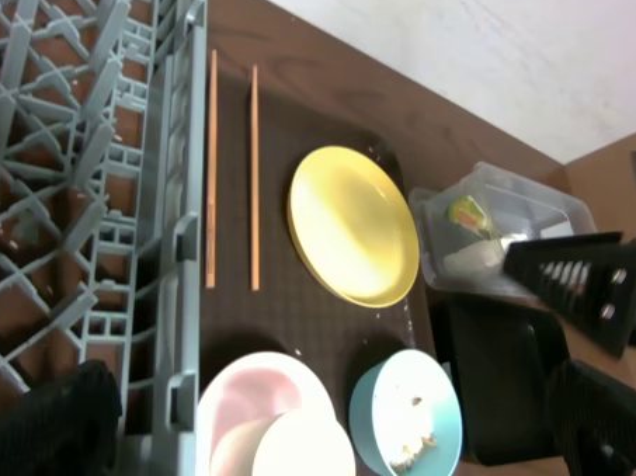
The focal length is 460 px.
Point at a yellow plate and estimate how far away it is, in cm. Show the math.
Pixel: (354, 235)
Endpoints: (314, 152), (390, 303)
Span in the image = sqrt((390 - 314)^2 + (303 - 152)^2) = 169 px
Real span: about 18.3 cm
Distance = focal length * real span / span in the image = 460 * 18.3 / 169 = 49.8 cm
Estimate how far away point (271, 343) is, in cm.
39.8
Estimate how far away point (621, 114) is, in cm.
86.8
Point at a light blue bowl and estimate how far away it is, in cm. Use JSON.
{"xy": [410, 369], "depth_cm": 45.7}
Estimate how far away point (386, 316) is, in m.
0.499
